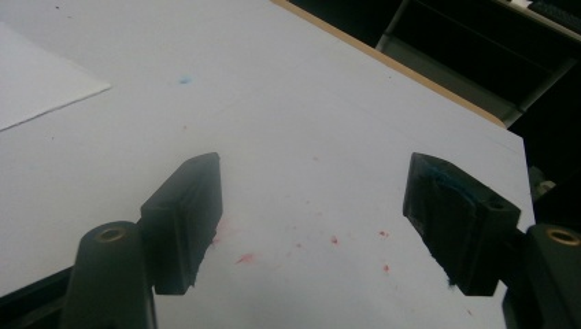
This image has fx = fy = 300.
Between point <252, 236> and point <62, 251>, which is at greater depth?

point <252, 236>

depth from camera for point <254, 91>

27.4 centimeters

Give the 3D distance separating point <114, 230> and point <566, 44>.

175.8 centimeters

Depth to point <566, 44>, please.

124.4 centimeters

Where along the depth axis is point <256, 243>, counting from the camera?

17.1 centimeters

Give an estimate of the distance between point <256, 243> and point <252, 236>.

0.5 centimeters

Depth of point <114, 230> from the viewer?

6.5 centimeters

